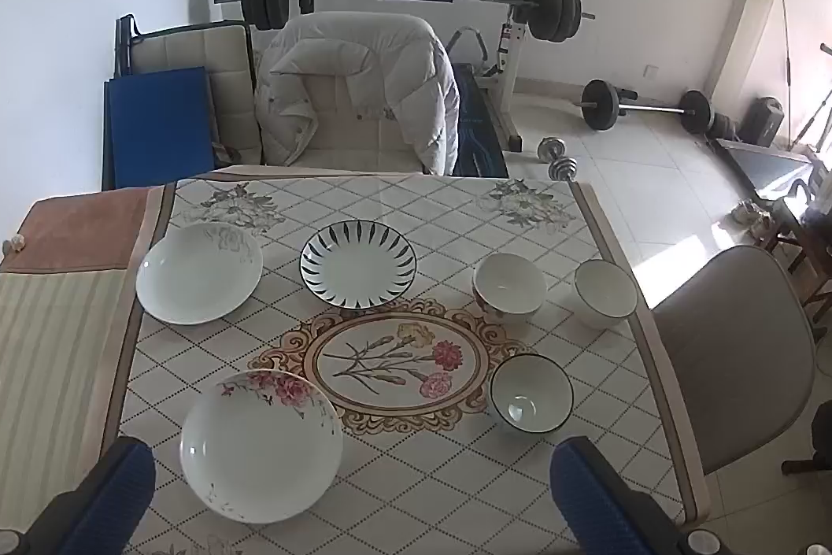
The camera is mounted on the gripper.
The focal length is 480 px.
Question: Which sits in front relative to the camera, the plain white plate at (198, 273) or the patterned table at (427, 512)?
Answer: the patterned table

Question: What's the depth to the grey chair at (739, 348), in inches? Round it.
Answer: approximately 27 in

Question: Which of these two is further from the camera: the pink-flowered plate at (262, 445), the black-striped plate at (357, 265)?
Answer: the black-striped plate

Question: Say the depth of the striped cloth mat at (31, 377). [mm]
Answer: approximately 654 mm

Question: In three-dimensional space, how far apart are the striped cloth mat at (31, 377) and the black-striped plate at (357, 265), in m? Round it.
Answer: approximately 0.58 m

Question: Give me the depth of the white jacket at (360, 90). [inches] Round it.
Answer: approximately 51 in

